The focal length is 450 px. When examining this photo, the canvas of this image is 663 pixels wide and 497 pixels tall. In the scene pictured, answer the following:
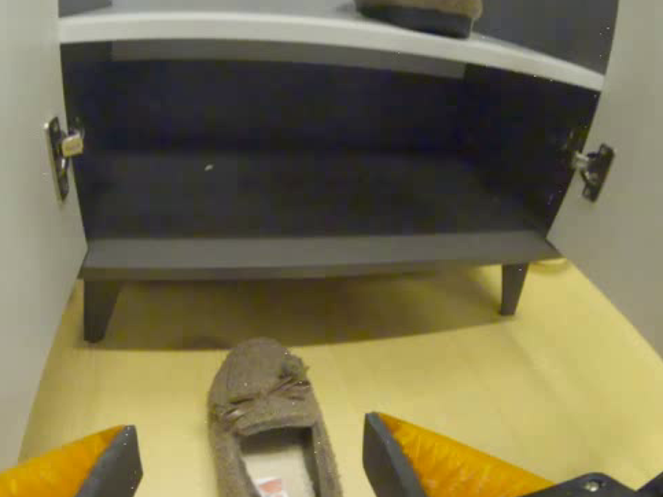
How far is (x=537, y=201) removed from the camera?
46.9 centimetres

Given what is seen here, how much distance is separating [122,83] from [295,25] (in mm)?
331

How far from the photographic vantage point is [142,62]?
446 millimetres

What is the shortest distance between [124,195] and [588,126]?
482 mm

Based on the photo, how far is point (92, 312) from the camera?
0.36 meters

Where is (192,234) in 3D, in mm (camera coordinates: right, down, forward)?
(-119, -13, 366)

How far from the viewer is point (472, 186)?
1.748 ft

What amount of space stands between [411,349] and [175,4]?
20.68 inches

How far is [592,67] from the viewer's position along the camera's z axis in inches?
14.16

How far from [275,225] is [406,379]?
0.21 m

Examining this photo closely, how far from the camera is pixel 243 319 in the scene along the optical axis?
0.45m

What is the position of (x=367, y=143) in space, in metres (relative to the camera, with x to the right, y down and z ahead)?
(0.054, -0.165, 0.601)

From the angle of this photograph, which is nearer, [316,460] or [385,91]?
[316,460]

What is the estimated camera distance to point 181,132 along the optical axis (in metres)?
0.52

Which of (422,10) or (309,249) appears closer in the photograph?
(422,10)

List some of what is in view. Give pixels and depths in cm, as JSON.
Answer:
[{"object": "pale wooden floor", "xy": [459, 371], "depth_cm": 43.4}, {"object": "white shoe cabinet", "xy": [306, 28], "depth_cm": 23.7}]

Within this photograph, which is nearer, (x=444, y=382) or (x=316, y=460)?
(x=316, y=460)

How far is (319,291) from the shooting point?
509 millimetres
